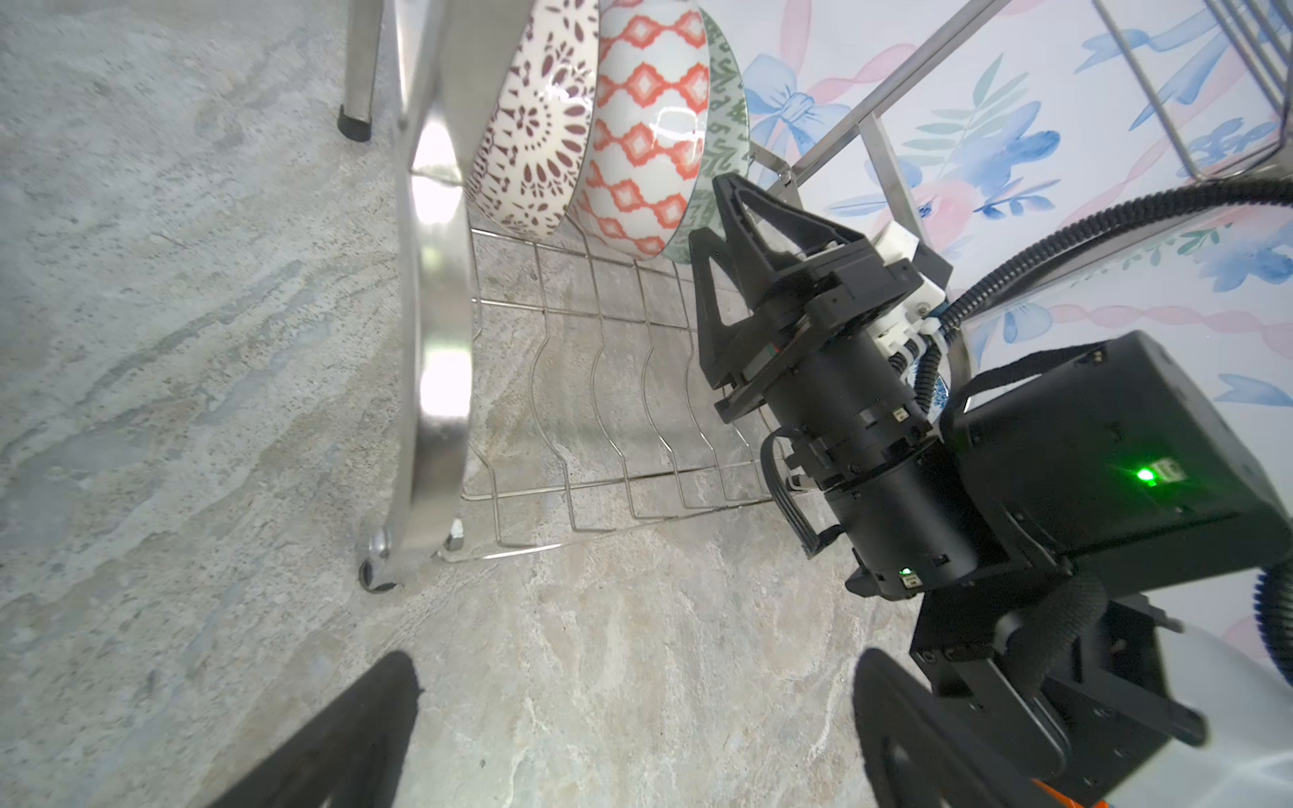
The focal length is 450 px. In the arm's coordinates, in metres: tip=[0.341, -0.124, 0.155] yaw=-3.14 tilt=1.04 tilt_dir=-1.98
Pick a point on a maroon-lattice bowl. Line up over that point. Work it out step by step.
Maroon-lattice bowl: pixel (540, 119)
Going straight down, the gripper lands at: (450, 661)
Offset right in the picture ≈ -0.028 m, ignoring height (the point only appears right of the landing spot because of the viewpoint)
Offset up in the picture ≈ 0.169 m
Picture right, in the arm's axes = (cos(yaw), sin(yaw)) = (cos(-3.14), sin(-3.14)) = (-1.000, -0.002)
Picture up, in the arm's axes = (-sin(yaw), cos(yaw)) = (0.002, -1.000)
Move = offset right × picture right + offset up × picture up = -0.028 × (-1.000, -0.002) + 0.169 × (0.002, -1.000) = (0.028, -0.169) m
Goal = tip + move = (0.341, -0.124) + (0.028, -0.169) = (0.369, -0.293) m
Length of the move = √(0.028² + (-0.169)²) = 0.171 m
Lined up already (within 0.02 m)? 0.171 ≥ 0.02, so no
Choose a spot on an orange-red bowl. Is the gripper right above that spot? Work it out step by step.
Orange-red bowl: pixel (644, 126)
Going straight down, the gripper lands at: (450, 661)
Offset right in the picture ≈ 0.011 m
Offset up in the picture ≈ 0.184 m
Picture right, in the arm's axes = (cos(yaw), sin(yaw)) = (cos(-3.14), sin(-3.14)) = (-1.000, -0.002)
Picture up, in the arm's axes = (-sin(yaw), cos(yaw)) = (0.002, -1.000)
Move = offset right × picture right + offset up × picture up = 0.011 × (-1.000, -0.002) + 0.184 × (0.002, -1.000) = (-0.011, -0.184) m
Goal = tip + move = (0.341, -0.124) + (-0.011, -0.184) = (0.330, -0.308) m
Length of the move = √((-0.011)² + (-0.184)²) = 0.184 m
Lined up (within 0.02 m)? 0.184 ≥ 0.02, so no
